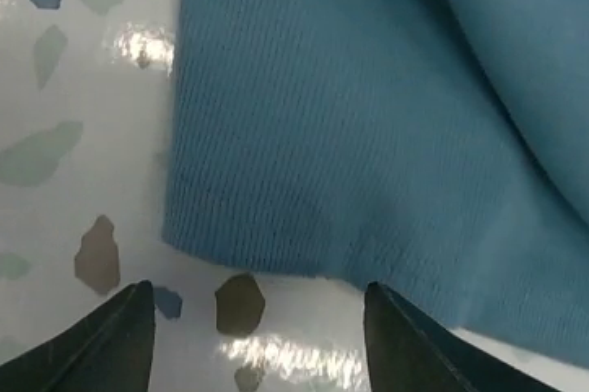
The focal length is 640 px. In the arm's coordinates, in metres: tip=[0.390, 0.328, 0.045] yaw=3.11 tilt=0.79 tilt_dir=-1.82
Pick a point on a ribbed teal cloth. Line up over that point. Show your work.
Ribbed teal cloth: at (462, 91)
Going straight down, the gripper lands at: (236, 276)
Gap right in the image ≈ 0.061 m
Gap up in the image ≈ 0.051 m
Image right, in the arm's axes = (cos(yaw), sin(yaw)) = (cos(3.11), sin(3.11)) = (-1.000, 0.032)
Image up, in the arm's axes = (-sin(yaw), cos(yaw)) = (-0.032, -1.000)
Move = gap right · image right + gap up · image up = 0.061 · (-1.000, 0.032) + 0.051 · (-0.032, -1.000) = (-0.063, -0.049) m
Goal = tip + move = (0.390, 0.328) + (-0.063, -0.049) = (0.327, 0.279) m
Length of the move = √((-0.063)² + (-0.049)²) = 0.080 m
Lined up to begin with (within 0.02 m)? 0.080 ≥ 0.02, so no
